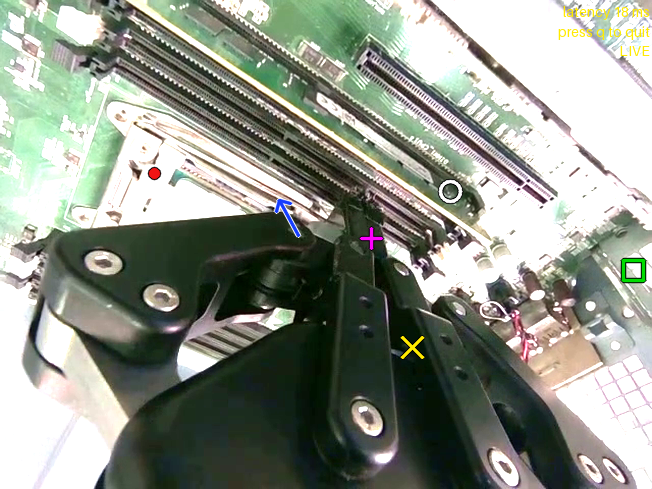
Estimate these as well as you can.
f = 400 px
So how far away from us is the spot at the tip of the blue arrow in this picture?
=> 16.4 cm
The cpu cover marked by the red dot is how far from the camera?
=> 15.3 cm
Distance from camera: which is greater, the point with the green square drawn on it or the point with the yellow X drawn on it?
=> the point with the green square drawn on it
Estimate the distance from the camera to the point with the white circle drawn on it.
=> 14.7 cm
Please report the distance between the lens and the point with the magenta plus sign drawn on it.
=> 13.5 cm
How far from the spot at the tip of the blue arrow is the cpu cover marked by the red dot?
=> 4.9 cm
